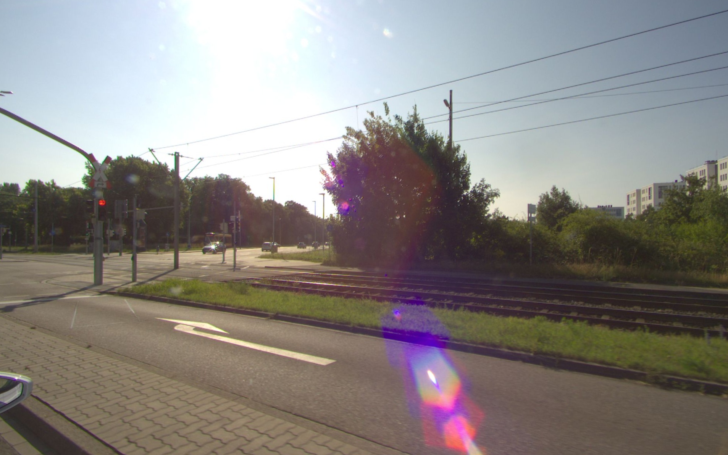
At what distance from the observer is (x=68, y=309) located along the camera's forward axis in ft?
26.9

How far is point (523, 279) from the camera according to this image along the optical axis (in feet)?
59.6

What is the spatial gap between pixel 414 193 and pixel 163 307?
704 inches

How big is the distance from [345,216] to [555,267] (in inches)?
603

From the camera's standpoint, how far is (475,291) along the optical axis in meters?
13.1

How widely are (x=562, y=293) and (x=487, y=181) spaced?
12165 mm

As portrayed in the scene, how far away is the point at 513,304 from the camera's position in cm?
1048

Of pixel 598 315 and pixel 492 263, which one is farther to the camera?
pixel 492 263

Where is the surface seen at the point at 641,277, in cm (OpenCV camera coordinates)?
(1265, 220, 1700)

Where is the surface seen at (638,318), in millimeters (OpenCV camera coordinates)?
(6412, 2048, 8704)

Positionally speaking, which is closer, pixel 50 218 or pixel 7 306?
pixel 7 306

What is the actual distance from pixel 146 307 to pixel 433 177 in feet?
57.3

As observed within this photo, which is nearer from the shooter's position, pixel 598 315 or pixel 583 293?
pixel 598 315

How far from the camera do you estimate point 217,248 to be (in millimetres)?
53105

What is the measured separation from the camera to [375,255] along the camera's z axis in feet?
92.5

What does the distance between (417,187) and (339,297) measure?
1533cm

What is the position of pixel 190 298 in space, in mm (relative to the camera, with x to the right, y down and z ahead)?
(-4503, 1784, 9737)

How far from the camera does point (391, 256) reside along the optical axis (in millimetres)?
26460

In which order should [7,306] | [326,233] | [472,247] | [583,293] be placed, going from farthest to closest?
[326,233]
[472,247]
[583,293]
[7,306]

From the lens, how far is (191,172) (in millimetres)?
25119

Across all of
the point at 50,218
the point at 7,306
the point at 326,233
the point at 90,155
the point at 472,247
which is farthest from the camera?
the point at 50,218

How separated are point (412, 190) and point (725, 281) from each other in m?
15.3

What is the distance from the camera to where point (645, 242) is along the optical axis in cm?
1844
